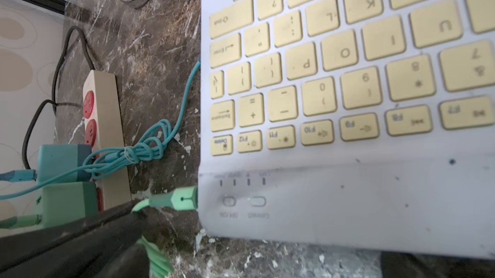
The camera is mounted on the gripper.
**If you counted objects on each side of the photo's vertical midline, which side's count, right or left, would include the light green charger at (65, 201)?**
left

**Want the white keyboard at (404, 194) closer to the image centre? Push it from which side, right or left?**
right

